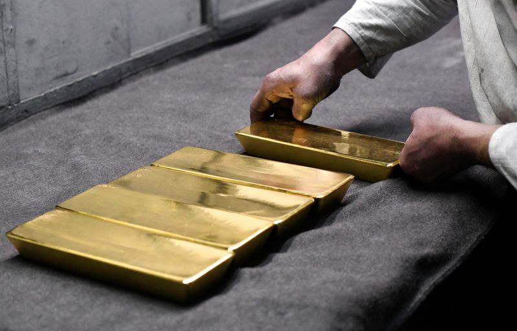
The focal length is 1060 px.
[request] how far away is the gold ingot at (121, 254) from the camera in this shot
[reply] 109.6 cm
